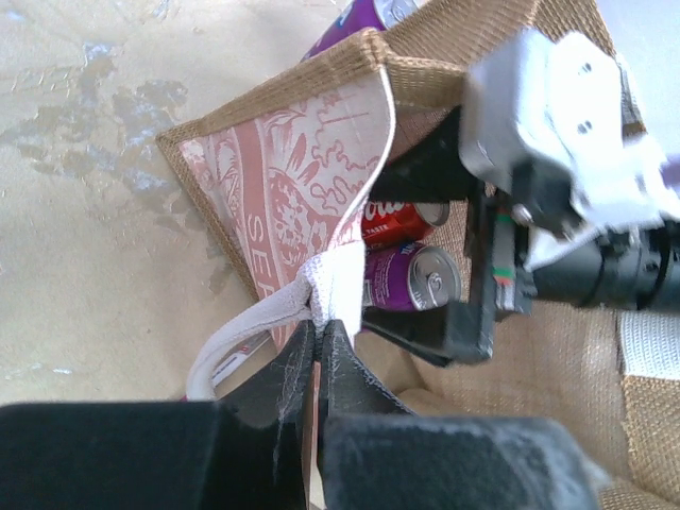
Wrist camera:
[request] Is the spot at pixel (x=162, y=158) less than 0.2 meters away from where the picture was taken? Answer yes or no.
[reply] no
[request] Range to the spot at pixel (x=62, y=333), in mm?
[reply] about 257 millimeters
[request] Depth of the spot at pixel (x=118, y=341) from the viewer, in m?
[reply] about 0.274 meters
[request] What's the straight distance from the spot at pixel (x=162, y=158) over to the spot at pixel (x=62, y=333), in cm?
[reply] about 14.0 centimeters
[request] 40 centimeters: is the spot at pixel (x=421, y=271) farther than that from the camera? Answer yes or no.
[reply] no
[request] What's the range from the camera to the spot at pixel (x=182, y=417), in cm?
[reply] about 3.2 centimeters
